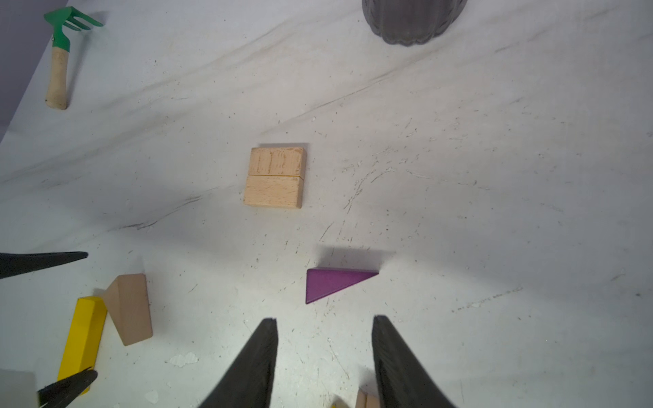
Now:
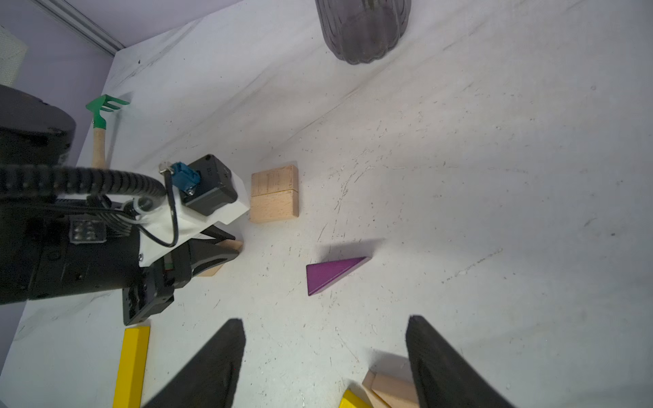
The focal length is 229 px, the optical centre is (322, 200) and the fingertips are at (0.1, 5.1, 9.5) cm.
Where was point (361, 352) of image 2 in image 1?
[352, 368]
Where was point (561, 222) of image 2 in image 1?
[588, 271]
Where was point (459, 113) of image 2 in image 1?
[501, 130]
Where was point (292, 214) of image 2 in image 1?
[295, 205]
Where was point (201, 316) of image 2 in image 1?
[173, 298]
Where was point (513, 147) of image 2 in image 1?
[552, 180]
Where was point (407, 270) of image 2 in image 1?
[416, 291]
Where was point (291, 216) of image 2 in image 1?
[293, 206]
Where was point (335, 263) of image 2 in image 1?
[341, 273]
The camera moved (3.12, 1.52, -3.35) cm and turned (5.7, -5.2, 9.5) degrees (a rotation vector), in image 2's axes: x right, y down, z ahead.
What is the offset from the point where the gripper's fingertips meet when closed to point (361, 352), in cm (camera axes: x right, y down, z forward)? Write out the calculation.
Same point in image 1: (352, 368)
Lens distortion: small
Without the rotation = (352, 368) rotated by (-5.7, 5.2, -9.5) degrees = (409, 400)
Parallax in x = 409 − 361 = 48 px
Pixels from centre = 409 − 322 = 87 px
Depth = (focal length × move right − pixels from centre × move ahead) / parallax = (229 × 3.12 − 87 × (-3.35)) / 48 = (714.48 − (-291.45)) / 48 = 1005.93 / 48 = 21.0 cm
Right of the camera ≈ 3.5 cm
Down from the camera ≈ 12.9 cm
Offset = (right, down, depth) − fingertips = (3.5, 12.9, 21.0) − (0.1, 5.1, 9.5) = (3.4, 7.8, 11.5) cm
If I closed now, would that point be between the fingertips? no
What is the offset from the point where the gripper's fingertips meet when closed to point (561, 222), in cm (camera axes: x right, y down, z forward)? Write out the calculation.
Same point in image 1: (588, 271)
Lens distortion: small
Without the rotation = (588, 271) rotated by (-5.7, 5.2, -9.5) degrees = (664, 253)
Parallax in x = 664 − 561 = 103 px
Pixels from centre = 664 − 322 = 342 px
Depth = (focal length × move right − pixels from centre × move ahead) / parallax = (229 × 3.12 − 342 × (-3.35)) / 103 = (714.48 − (-1145.7)) / 103 = 1860.18 / 103 = 18.1 cm
Right of the camera = (x − centre x) × depth / focal length = (561 − 322) × 18.1 / 229 = 18.9 cm
Down from the camera = (y − centre y) × depth / focal length = (222 − 200) × 18.1 / 229 = 1.7 cm
Offset = (right, down, depth) − fingertips = (18.9, 1.7, 18.1) − (0.1, 5.1, 9.5) = (18.8, -3.4, 8.6) cm
If I closed now, would that point be between the fingertips? no
